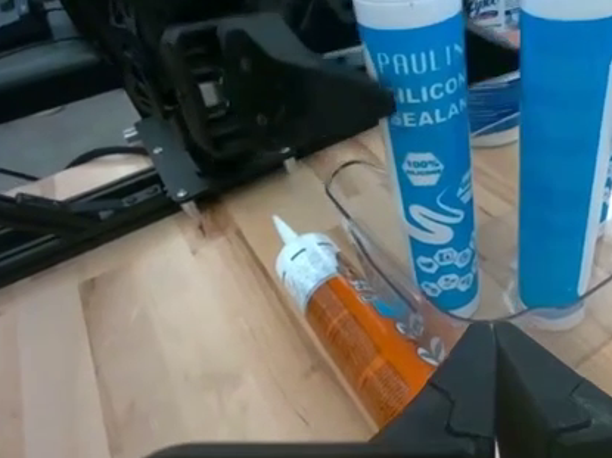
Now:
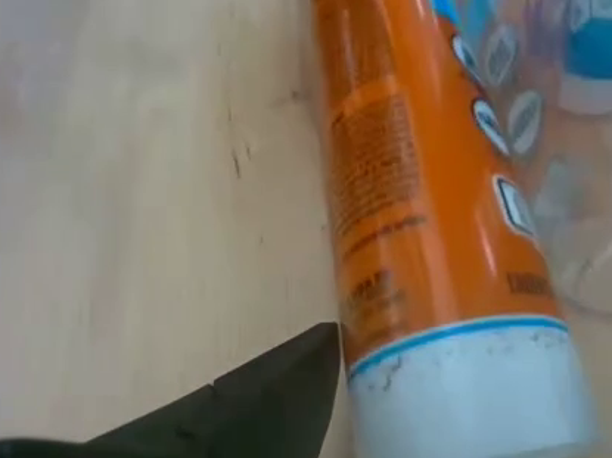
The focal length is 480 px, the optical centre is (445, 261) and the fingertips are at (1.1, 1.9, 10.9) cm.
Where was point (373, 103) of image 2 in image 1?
[379, 368]
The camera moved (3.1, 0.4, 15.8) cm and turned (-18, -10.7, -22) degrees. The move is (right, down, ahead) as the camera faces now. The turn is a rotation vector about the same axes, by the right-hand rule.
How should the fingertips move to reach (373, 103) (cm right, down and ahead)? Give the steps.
Same point in image 1: (379, 368)
Lens distortion: small
Without the rotation = (379, 368) rotated by (18, 10.7, 22) degrees = (462, 204)
Shift in y = 204 - 103 = 101 px
Pixels from centre = 204 - 261 = -57 px
Depth = (focal length × move down - pixels from centre × move ahead) / shift = (480 × 0.4 - (-57) × 15.8) / 101 = (192 - (-900.6)) / 101 = 1092.6 / 101 = 10.8 cm
Right of the camera = (x - centre x) × depth / focal length = (373 - 445) × 10.8 / 480 = -1.6 cm
Down from the camera = (y - centre y) × depth / focal length = (103 - 261) × 10.8 / 480 = -3.6 cm
From the fingertips = (right, down, depth) - fingertips = (-1.6, -3.6, 10.8) - (1.1, 1.9, 10.9) = (-2.7, -5.5, -0.1) cm
Between the fingers? no
